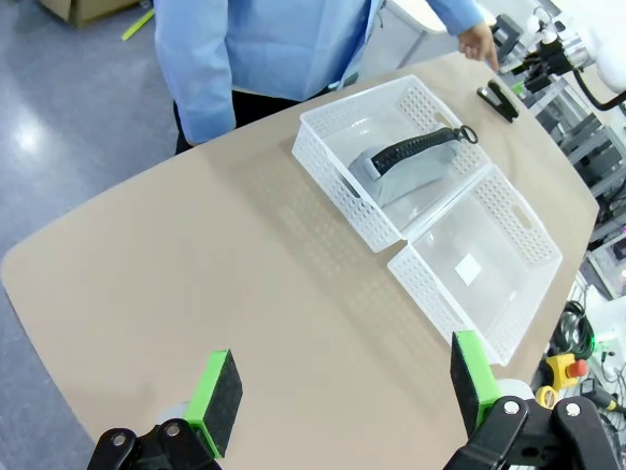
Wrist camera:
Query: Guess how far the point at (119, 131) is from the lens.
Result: 147.3 centimetres
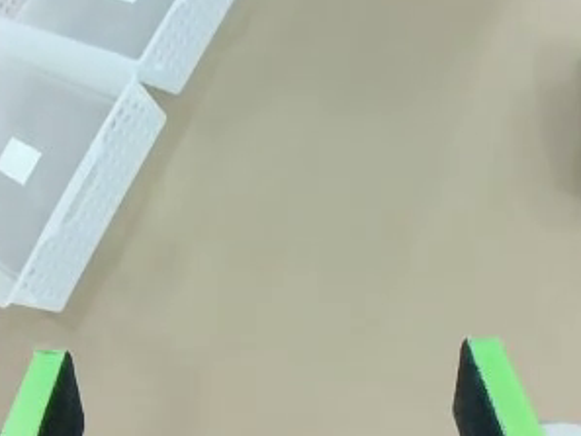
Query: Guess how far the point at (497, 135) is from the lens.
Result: 49.3 centimetres
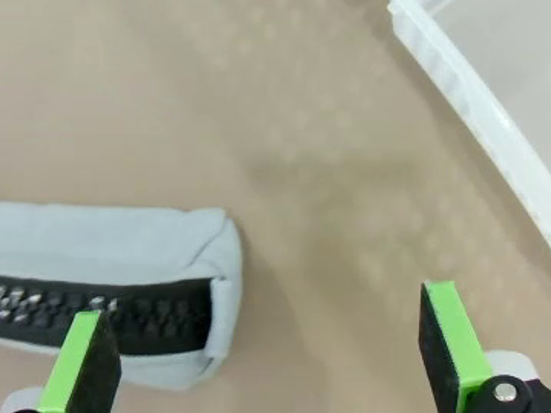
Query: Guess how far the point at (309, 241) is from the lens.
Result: 27.3 centimetres
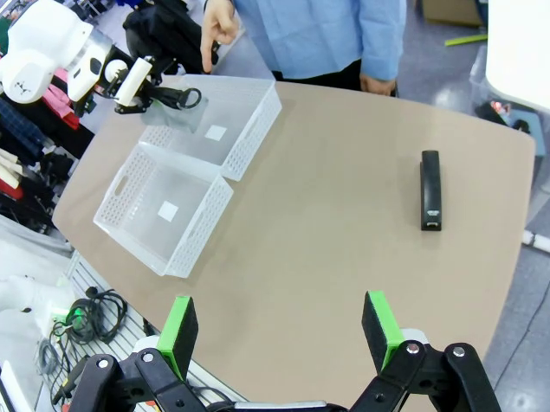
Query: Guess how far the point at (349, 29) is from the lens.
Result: 58.5 centimetres
